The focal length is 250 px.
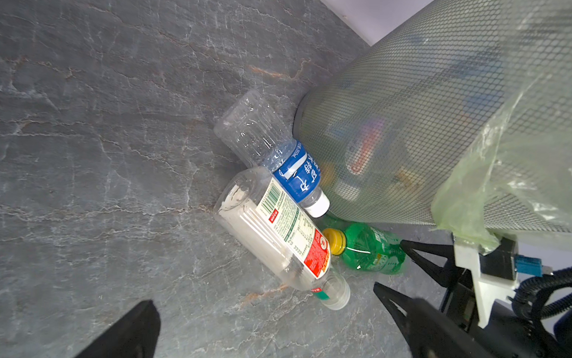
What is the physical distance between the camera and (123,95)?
23.1cm

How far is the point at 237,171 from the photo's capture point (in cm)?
29.6

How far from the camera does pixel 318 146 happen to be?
32.2 centimetres

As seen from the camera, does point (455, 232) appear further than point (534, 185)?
Yes

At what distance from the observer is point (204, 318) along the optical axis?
250mm

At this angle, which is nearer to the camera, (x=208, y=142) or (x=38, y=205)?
(x=38, y=205)

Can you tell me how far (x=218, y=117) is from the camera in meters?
0.29

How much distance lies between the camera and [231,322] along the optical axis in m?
0.27

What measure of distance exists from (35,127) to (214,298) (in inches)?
8.25

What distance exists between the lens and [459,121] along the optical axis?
192 mm

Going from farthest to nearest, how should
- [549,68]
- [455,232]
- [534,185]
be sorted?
[455,232]
[534,185]
[549,68]

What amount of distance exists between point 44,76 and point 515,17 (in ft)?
1.13

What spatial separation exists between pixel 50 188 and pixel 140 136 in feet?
0.26

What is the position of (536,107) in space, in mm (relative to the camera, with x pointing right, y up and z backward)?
(148, 40, -153)

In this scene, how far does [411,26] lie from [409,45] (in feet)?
0.09

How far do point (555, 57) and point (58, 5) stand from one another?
36.3cm

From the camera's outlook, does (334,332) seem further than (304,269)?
Yes

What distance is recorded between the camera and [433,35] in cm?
21.4

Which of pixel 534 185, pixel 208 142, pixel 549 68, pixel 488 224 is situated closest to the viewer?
pixel 549 68

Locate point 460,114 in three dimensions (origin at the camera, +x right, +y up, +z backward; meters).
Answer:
(0.129, 0.045, -0.191)

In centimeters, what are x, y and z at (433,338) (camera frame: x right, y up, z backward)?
(4.6, -4.7, -8.2)

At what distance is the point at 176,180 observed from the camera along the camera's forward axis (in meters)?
0.25

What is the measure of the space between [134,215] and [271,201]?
0.413 ft
